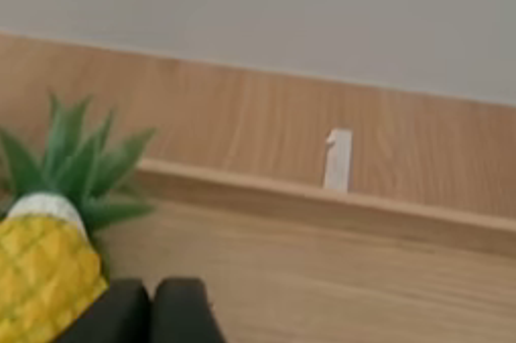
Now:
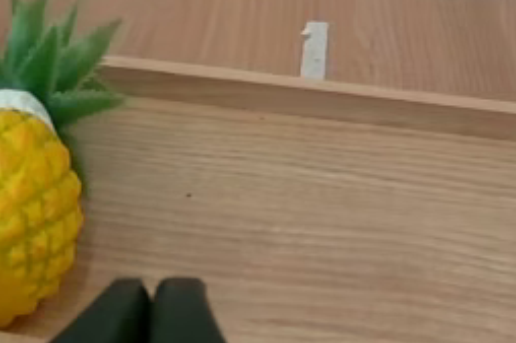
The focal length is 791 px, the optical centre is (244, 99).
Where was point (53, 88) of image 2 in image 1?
[88, 193]
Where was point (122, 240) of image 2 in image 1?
out of view
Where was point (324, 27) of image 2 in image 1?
[348, 136]
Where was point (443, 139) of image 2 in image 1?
[464, 256]
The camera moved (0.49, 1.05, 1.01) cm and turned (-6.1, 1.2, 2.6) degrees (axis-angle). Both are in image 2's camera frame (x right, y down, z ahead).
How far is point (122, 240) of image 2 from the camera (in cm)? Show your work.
Same point in image 1: out of view, so can't triangulate
Estimated depth ≈ 28.5 cm
